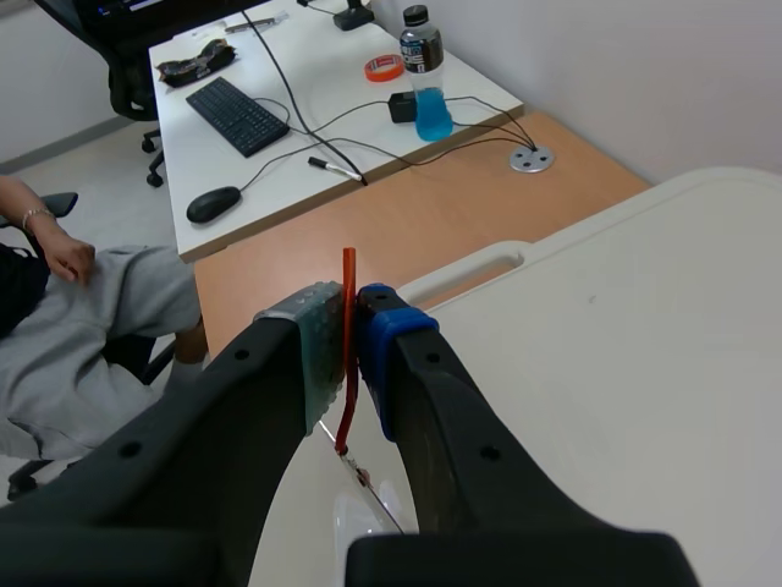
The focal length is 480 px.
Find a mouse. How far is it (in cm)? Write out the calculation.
Location: (215, 202)
Opposite edges: (188, 219), (235, 188)
Size in the image = √((235 - 188)² + (219 - 188)²) = 56 px
True size ≈ 10.4 cm
Depth = focal length × true size / size in the image = 480 × 10.4 / 56 = 89.1 cm
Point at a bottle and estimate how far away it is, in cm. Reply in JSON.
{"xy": [422, 39], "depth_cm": 75.7}
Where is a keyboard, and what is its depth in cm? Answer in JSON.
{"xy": [237, 116], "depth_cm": 110.3}
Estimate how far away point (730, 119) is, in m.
0.549
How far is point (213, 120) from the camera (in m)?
1.126
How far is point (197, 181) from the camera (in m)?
0.983
